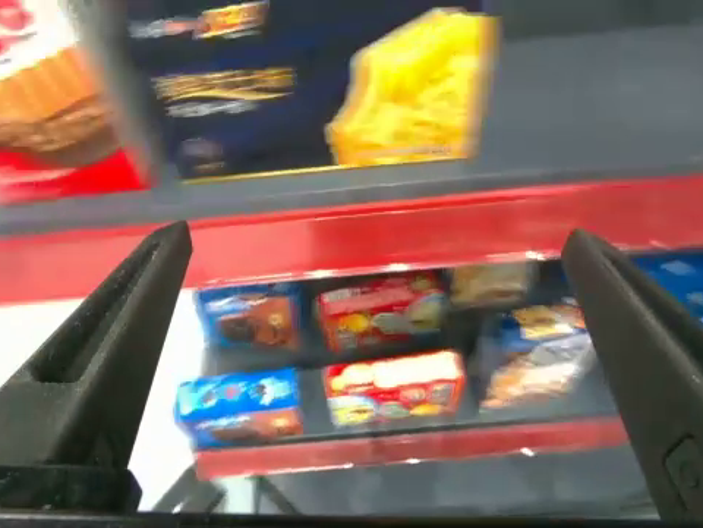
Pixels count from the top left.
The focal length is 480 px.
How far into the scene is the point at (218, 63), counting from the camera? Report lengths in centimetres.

21.1 cm

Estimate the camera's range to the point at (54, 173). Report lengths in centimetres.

25.3 cm

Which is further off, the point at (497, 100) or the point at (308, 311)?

The point at (308, 311)

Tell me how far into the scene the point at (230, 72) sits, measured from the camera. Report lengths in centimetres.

21.5 cm

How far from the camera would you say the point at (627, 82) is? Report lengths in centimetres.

30.6 cm

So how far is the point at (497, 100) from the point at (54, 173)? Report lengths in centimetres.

25.6 cm

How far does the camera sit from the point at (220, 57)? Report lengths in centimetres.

21.0 cm

